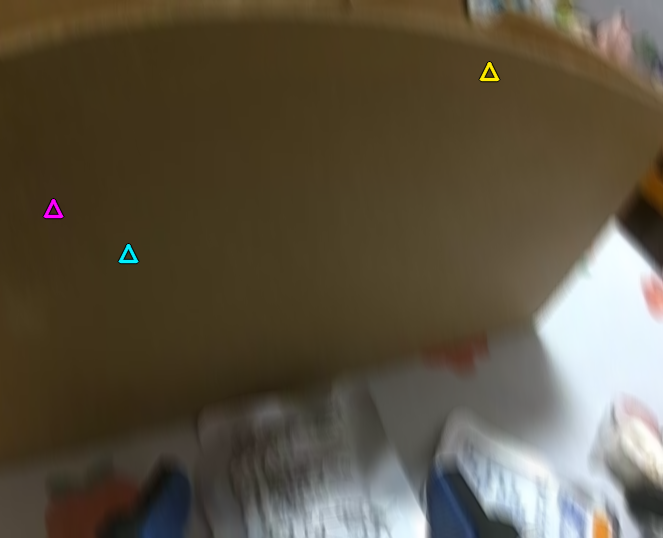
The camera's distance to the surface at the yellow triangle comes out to 2.9 inches.
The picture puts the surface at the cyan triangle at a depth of 2.8 inches.
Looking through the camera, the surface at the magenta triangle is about 2.3 inches away.
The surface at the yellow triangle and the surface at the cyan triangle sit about 2.8 inches from each other.
